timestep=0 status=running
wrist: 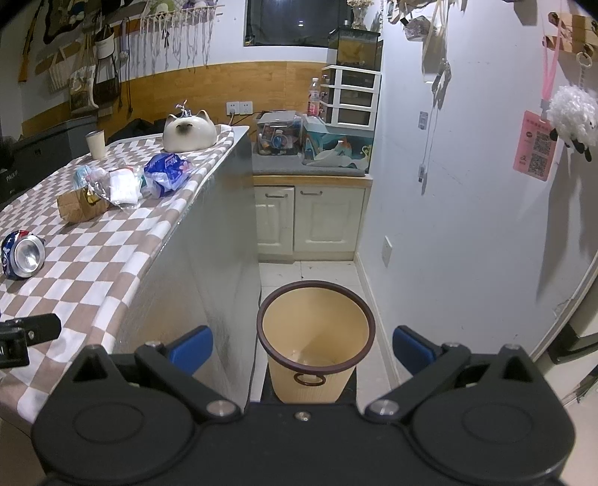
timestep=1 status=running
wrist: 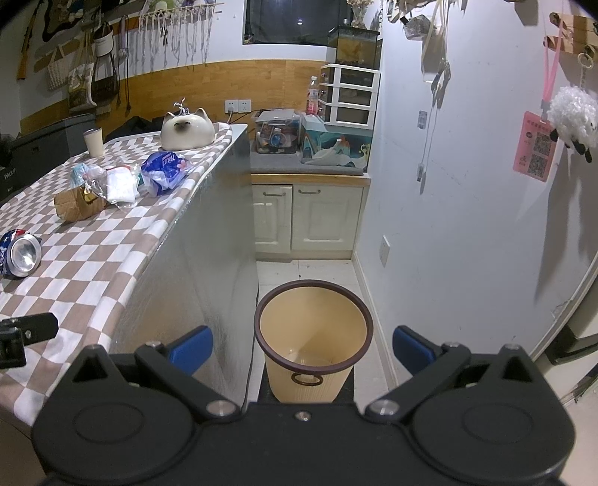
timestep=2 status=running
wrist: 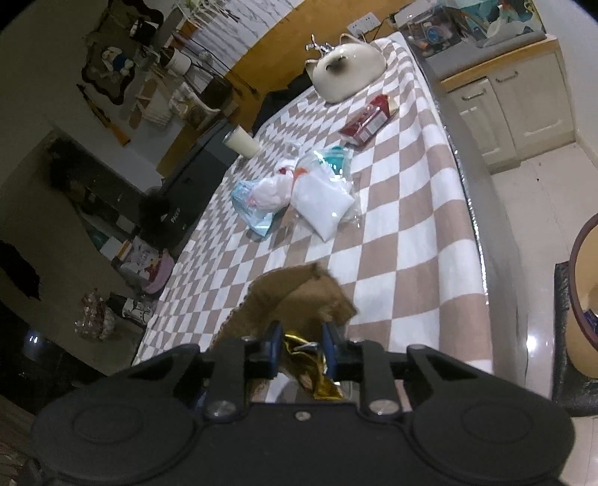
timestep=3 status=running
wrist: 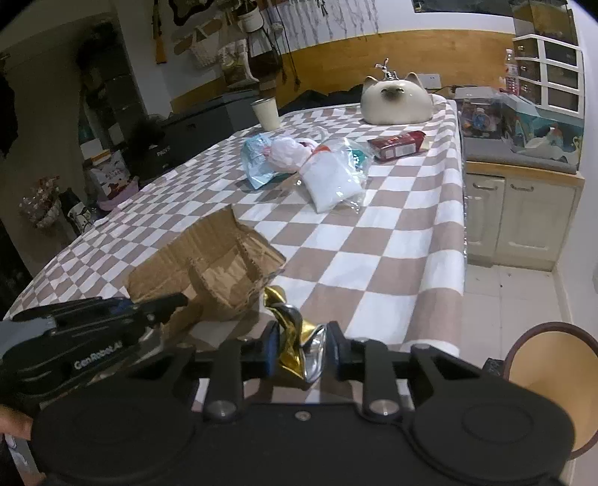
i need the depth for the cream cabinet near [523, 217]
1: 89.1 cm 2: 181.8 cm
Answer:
1
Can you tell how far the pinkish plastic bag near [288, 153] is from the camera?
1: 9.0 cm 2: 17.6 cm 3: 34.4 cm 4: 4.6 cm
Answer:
3
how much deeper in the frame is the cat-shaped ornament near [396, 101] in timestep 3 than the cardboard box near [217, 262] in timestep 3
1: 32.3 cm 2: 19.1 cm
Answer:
1
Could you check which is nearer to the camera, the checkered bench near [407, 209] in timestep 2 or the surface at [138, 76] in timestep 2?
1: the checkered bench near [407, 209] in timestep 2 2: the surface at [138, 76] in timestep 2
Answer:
1
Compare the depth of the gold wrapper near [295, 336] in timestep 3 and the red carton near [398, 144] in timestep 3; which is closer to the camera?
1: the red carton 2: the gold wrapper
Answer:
2
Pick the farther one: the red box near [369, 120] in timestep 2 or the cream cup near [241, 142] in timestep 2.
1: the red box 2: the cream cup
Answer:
2
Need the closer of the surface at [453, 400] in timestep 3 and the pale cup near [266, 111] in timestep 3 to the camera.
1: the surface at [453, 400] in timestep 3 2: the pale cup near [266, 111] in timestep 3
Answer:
1
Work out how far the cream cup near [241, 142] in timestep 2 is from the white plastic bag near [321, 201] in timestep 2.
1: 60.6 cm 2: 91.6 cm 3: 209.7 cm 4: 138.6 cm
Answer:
1
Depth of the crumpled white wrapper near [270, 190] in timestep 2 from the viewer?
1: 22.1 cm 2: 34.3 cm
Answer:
2
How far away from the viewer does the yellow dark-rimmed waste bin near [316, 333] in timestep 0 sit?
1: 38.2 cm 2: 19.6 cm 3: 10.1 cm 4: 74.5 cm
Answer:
4
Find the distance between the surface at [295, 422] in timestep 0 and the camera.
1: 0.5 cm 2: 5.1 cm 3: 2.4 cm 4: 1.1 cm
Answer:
2
